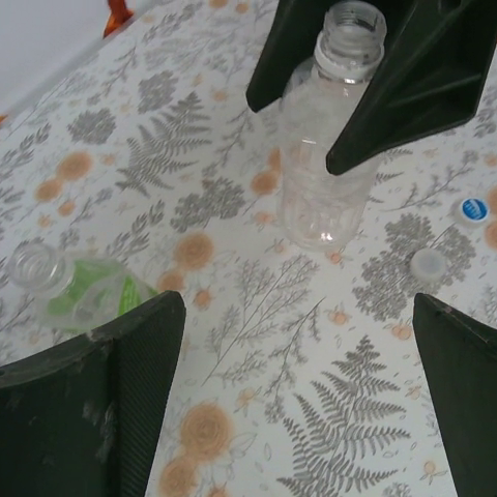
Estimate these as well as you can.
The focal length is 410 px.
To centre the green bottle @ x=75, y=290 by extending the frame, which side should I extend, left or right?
left
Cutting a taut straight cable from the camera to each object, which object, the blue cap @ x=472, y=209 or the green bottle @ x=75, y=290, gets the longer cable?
the blue cap
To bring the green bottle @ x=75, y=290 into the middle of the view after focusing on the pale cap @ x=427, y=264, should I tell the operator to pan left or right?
left
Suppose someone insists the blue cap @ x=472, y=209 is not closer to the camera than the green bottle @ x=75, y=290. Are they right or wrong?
right
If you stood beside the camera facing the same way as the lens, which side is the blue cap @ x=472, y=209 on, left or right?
right
